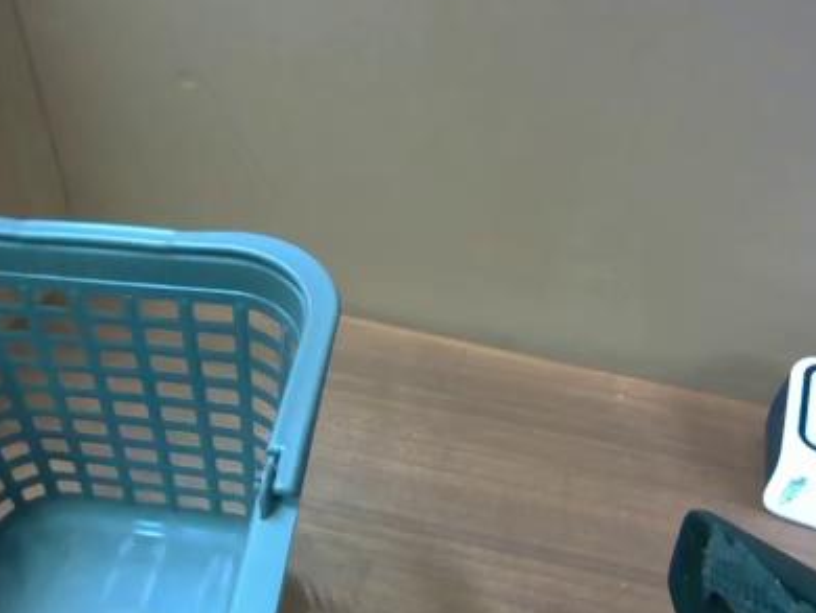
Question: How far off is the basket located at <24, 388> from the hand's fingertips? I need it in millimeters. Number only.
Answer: 434

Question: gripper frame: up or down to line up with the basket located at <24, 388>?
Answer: down

